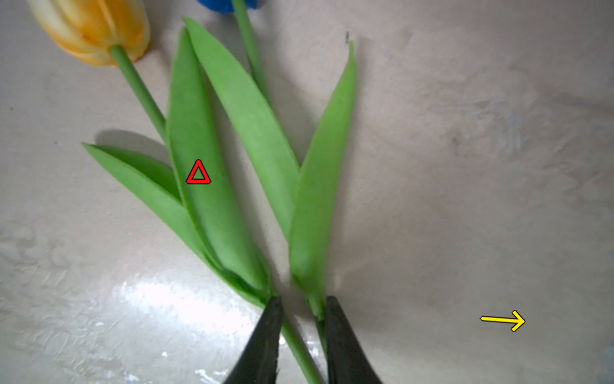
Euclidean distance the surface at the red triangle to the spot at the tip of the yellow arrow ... 6.1 inches
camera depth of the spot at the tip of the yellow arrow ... 3.9 inches
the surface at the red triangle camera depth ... 3.4 inches
